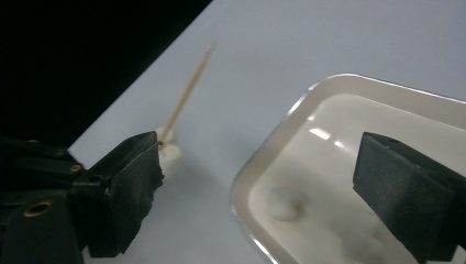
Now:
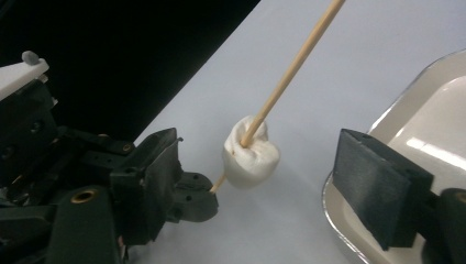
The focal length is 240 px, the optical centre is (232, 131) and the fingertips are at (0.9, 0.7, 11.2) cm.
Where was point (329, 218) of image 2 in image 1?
[235, 212]
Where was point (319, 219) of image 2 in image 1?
[227, 212]
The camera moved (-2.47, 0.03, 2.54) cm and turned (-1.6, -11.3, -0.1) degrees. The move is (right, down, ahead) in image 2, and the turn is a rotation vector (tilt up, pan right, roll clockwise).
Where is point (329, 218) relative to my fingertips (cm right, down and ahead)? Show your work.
Match in image 1: (235, 212)
Lens distortion: small
Without the rotation = (235, 212) rotated by (1.6, 11.3, 0.1) degrees = (283, 206)
Shift in x = 283 - 329 = -46 px
Pixels from centre = 283 - 232 = 51 px
Depth = (focal length · move right - pixels from centre · move ahead) / shift = (240 · (-2.47) - 51 · 2.54) / (-46) = (-592.8 - 129.54) / (-46) = -722.34 / (-46) = 15.7 cm
Right of the camera = (x - centre x) · depth / focal length = (329 - 232) · 15.7 / 240 = 6.3 cm
Down from the camera = (y - centre y) · depth / focal length = (218 - 131) · 15.7 / 240 = 5.7 cm
Offset = (right, down, depth) - fingertips = (6.3, 5.7, 15.7) - (0.9, 0.7, 11.2) = (5.4, 5.0, 4.5) cm
Between the fingers? no
